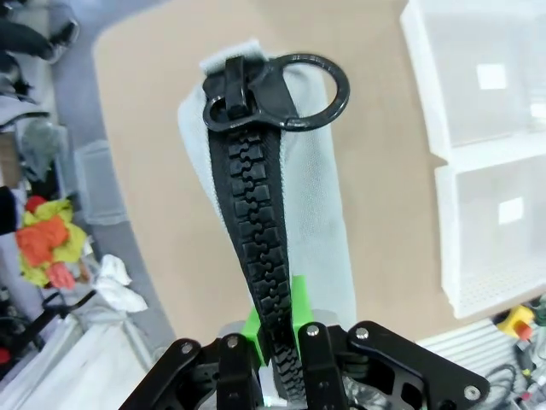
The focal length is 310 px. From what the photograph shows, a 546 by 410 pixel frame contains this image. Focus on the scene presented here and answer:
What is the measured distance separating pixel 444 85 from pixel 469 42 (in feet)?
0.281

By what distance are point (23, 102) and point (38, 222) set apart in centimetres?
65.9

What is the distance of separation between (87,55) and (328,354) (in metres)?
1.588

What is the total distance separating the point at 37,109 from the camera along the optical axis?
47.10 inches

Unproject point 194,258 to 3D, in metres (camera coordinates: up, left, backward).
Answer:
(-0.071, 0.117, -0.440)

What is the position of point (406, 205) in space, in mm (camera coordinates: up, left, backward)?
(6, -183, -402)

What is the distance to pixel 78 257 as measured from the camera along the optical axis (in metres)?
1.265

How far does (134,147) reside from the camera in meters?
0.399

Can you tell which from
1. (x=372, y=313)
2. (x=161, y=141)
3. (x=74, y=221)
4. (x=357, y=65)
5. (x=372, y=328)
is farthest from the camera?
(x=74, y=221)

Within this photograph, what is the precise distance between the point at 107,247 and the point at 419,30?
1.549 metres

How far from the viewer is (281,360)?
0.432ft

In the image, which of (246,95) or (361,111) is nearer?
(246,95)

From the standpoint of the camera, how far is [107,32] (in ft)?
1.163

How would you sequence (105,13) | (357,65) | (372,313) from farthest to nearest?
(105,13) > (372,313) > (357,65)

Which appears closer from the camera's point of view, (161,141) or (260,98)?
(260,98)

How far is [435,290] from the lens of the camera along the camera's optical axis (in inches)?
17.11

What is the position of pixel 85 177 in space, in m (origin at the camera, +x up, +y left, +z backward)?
(0.158, 0.912, -1.304)

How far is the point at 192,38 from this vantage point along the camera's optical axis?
35.5 centimetres

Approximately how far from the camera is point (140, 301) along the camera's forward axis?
1457 mm

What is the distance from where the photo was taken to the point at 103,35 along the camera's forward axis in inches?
14.00

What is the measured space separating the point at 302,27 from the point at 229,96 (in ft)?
1.001

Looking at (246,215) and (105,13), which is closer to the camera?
(246,215)

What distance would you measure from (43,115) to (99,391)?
1.382m
